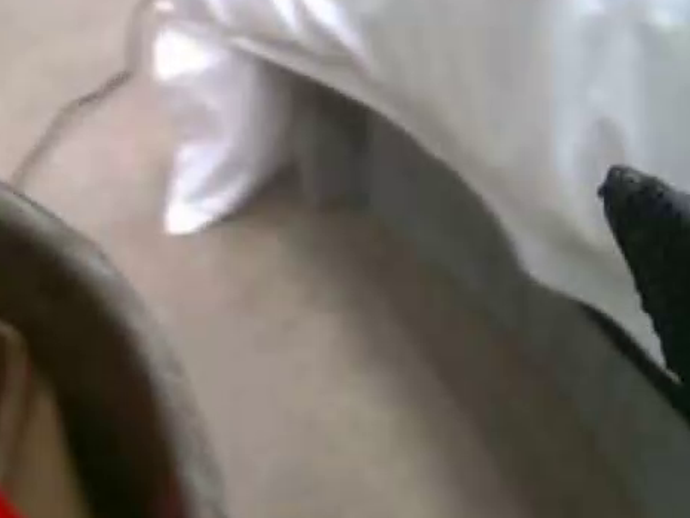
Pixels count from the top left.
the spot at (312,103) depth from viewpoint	101.3 cm
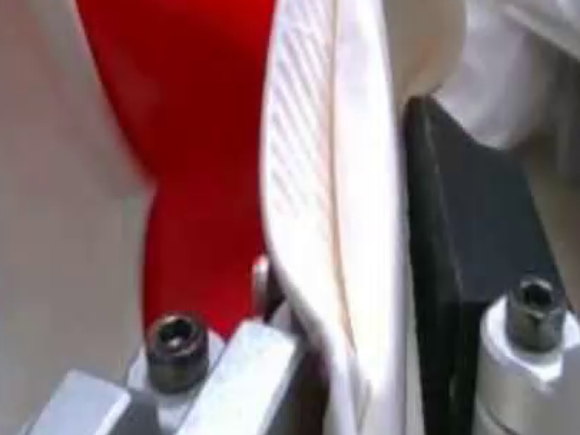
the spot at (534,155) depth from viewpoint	107.5 cm
